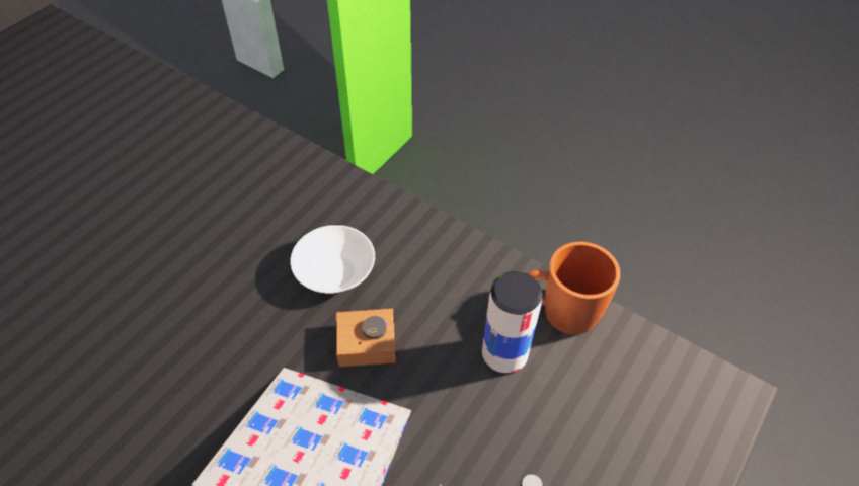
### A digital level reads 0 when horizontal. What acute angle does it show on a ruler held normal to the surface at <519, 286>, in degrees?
90

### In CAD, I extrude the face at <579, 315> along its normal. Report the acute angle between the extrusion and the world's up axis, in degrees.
87

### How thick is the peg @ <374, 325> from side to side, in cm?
2.8

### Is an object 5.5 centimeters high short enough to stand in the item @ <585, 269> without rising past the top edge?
yes

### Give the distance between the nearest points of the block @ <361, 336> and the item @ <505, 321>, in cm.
10.1

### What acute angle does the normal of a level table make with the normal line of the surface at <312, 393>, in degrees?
21

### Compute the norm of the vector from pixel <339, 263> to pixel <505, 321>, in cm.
26.8

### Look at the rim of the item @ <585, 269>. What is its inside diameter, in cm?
7.0

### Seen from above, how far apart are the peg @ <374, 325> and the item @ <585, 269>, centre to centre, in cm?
24.2

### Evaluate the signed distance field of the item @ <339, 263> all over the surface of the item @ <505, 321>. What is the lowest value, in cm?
16.0

